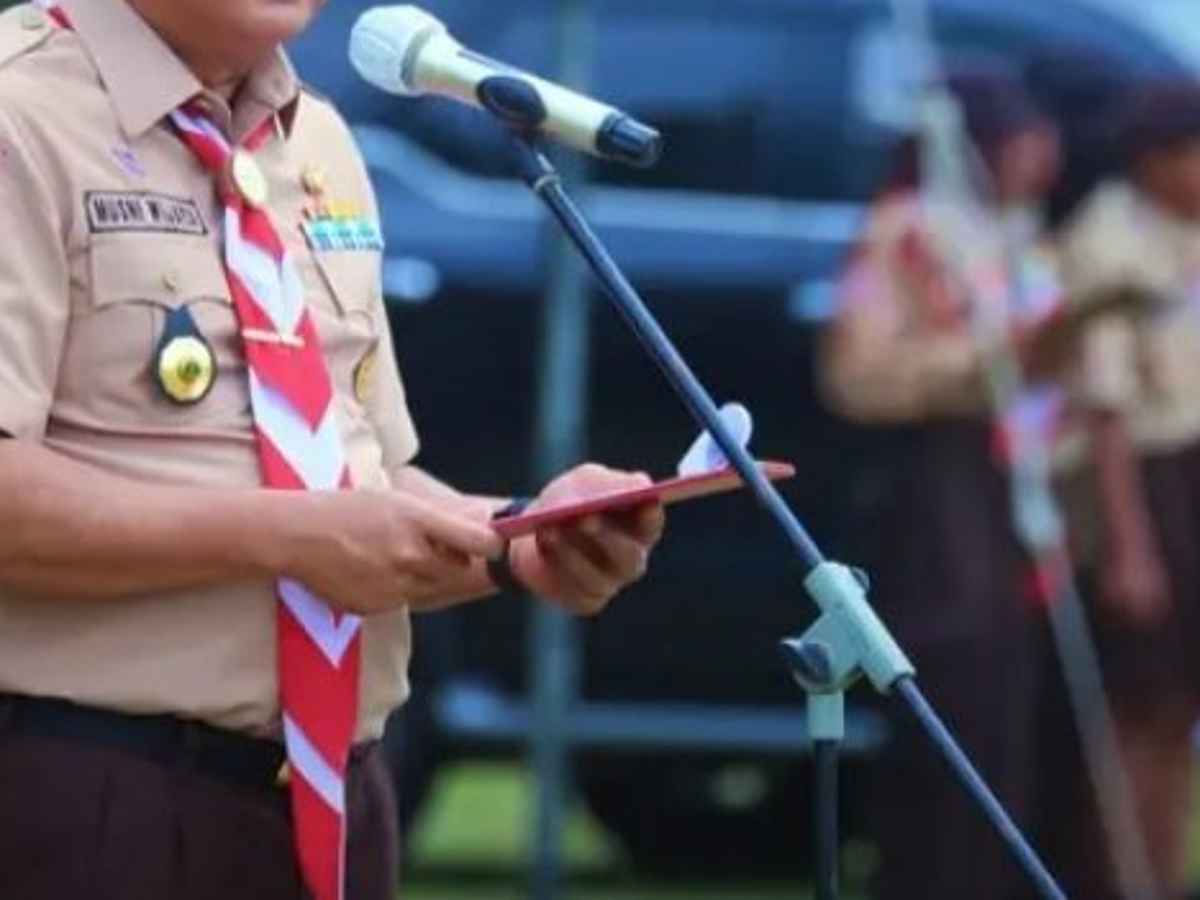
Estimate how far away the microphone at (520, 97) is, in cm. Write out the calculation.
Edge pixels: (354, 18), (651, 166)
Actual size parallel to the image plane ≈ 30.2 cm
Size in pixels = √((651 - 354)² + (166 - 18)²) = 332 px
Focal length ≈ 9830 px
Distance = focal length × actual size / size in pixels = 9830 × 30.2 / 332 = 894.2 cm
